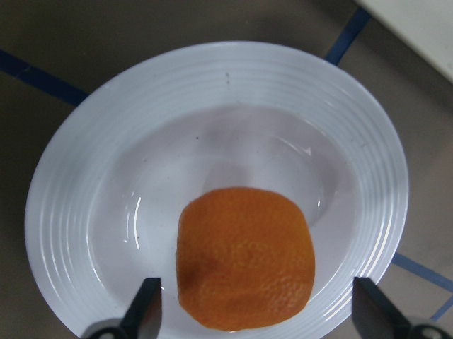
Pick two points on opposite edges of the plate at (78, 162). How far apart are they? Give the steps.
True size ≈ 22.2 cm
Edge pixels: (29, 190), (408, 190)
Apparent size = 408 - 29 = 379 px
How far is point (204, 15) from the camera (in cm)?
18.3
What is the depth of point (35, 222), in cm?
17.2
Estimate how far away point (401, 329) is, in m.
0.109
